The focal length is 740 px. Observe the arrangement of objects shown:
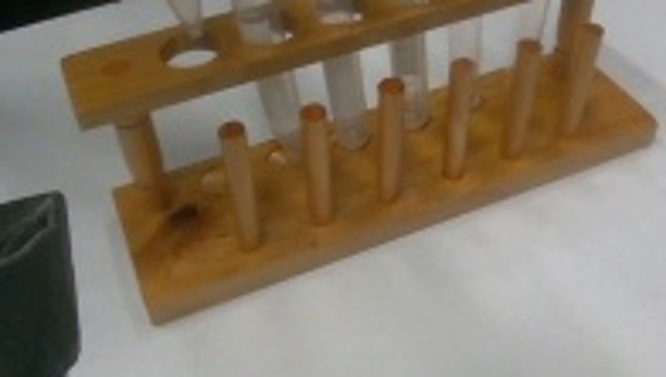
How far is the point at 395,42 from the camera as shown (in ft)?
0.999

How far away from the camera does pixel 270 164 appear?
33.1 centimetres

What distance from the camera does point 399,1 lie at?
11.31 inches

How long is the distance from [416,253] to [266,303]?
65mm

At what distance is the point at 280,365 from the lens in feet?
0.890

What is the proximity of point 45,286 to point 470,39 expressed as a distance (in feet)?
0.818

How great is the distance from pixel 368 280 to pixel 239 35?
4.24 inches

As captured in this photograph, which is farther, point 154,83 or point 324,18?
point 324,18

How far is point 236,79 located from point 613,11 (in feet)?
0.873

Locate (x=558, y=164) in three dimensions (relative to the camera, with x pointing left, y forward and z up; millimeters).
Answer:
(-100, 323, 11)

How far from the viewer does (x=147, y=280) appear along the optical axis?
0.284m

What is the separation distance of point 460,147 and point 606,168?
82 mm

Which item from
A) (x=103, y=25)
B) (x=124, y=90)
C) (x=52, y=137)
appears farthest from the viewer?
(x=103, y=25)

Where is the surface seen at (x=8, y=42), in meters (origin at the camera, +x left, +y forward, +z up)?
(0.189, 0.436, 0.085)

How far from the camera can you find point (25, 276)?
3.01 inches

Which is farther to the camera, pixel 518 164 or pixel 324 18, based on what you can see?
pixel 518 164

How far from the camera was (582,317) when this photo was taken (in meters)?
0.279

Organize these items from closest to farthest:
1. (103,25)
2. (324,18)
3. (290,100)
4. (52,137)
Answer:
(324,18) < (290,100) < (52,137) < (103,25)

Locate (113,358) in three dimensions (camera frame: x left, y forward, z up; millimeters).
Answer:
(81, 278, -63)

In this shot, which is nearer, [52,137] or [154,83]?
[154,83]

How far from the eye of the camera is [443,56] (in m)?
0.401

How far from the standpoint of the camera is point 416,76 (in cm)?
31.8

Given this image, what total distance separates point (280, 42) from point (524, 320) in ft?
0.456
